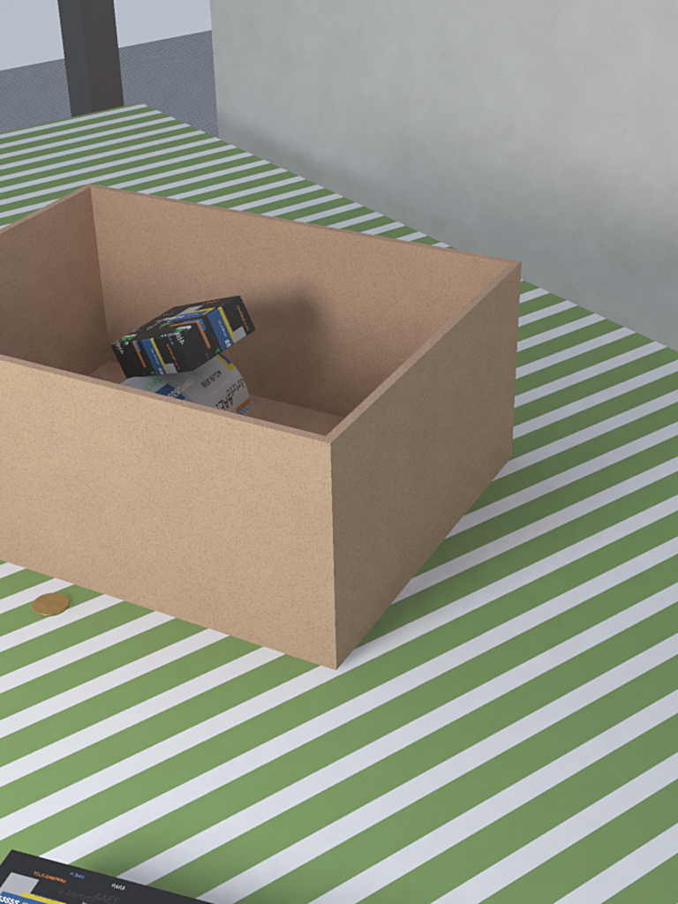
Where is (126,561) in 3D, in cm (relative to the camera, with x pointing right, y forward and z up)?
(-14.5, 95.3, -7.5)

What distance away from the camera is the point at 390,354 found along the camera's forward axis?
1.133 metres

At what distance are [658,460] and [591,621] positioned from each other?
0.737 ft

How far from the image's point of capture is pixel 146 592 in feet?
3.145

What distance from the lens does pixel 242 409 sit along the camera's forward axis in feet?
3.640

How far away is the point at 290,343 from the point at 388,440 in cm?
30.3

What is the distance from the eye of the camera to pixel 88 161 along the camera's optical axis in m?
1.780

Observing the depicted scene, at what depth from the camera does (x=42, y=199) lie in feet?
5.461

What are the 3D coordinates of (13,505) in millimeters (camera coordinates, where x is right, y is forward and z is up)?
(-229, 983, -38)

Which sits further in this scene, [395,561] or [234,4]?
[234,4]

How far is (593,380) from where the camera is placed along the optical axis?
124.2 cm

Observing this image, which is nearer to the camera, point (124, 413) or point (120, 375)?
point (124, 413)

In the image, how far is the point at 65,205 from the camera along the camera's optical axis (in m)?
1.178

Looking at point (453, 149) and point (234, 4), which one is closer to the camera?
point (453, 149)

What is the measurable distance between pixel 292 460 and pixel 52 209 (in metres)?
0.440

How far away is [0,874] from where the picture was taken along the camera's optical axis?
0.708m

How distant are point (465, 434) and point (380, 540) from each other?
138 millimetres
